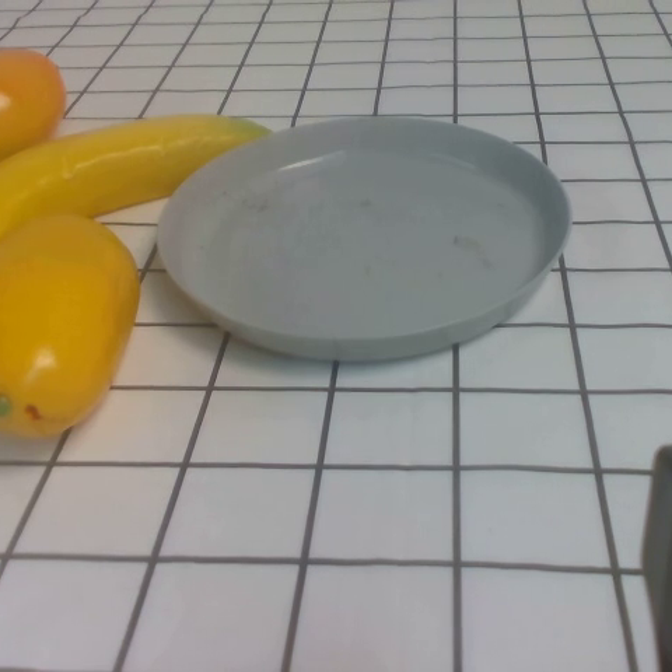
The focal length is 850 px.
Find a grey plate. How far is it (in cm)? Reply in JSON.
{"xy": [368, 231], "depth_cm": 41.7}
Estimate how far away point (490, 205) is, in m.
0.431
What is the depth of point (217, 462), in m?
0.311
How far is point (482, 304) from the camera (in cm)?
37.0
